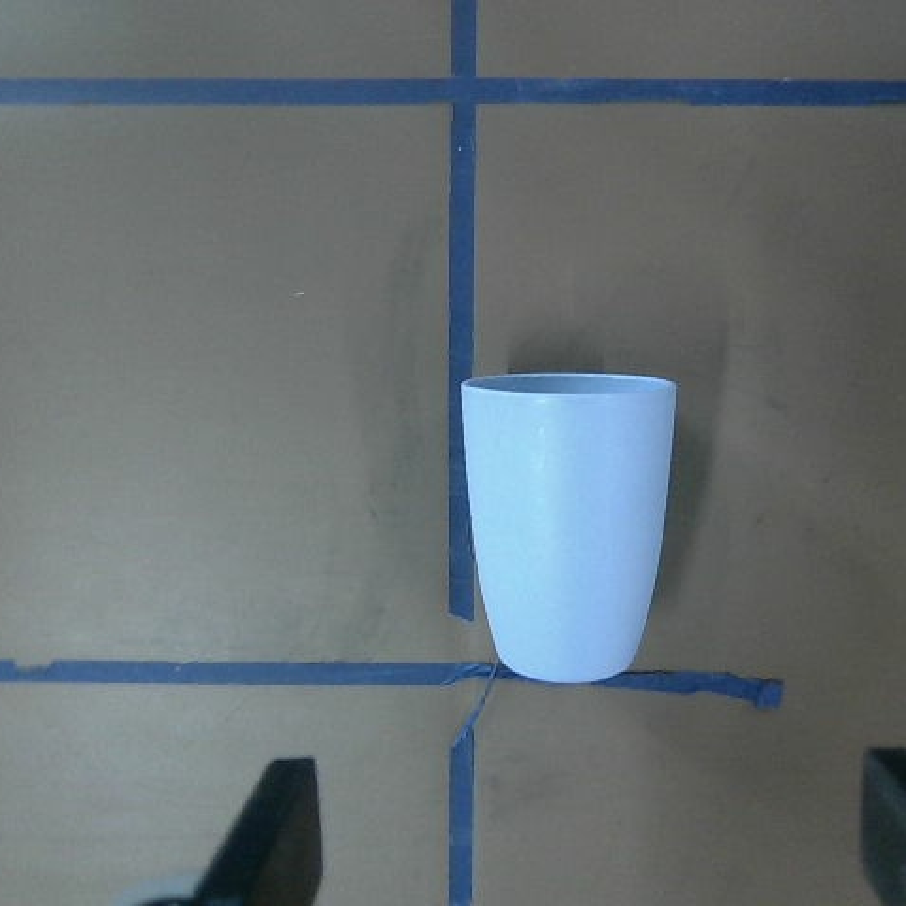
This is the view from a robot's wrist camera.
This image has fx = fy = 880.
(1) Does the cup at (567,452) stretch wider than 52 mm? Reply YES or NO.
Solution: YES
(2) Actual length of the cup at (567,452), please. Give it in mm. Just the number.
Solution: 116
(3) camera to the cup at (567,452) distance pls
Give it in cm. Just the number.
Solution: 28.8
